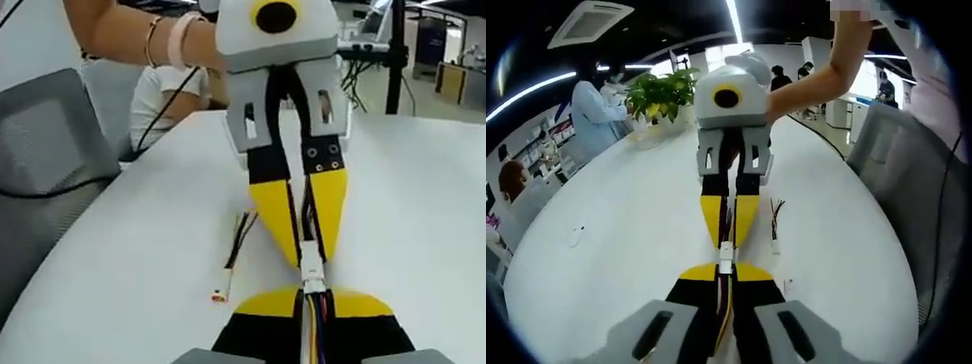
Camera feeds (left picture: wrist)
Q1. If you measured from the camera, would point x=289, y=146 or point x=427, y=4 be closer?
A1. That's point x=289, y=146.

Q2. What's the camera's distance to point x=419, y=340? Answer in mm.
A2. Roughly 115 millimetres.

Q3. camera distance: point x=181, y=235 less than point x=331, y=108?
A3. no

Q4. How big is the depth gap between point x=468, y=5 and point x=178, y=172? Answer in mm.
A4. It's 2782 millimetres farther away.

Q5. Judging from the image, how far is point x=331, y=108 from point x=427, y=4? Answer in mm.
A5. My estimate is 6576 millimetres.

